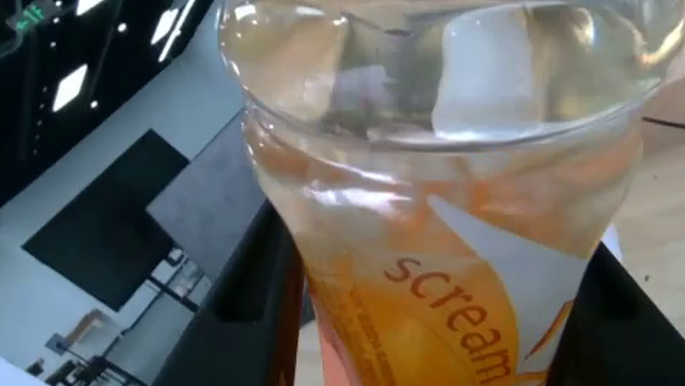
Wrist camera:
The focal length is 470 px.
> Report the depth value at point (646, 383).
around 65 mm
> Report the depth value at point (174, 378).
around 71 mm
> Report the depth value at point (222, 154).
around 925 mm
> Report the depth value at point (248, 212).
around 963 mm
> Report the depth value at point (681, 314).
around 387 mm
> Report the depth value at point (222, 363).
around 73 mm
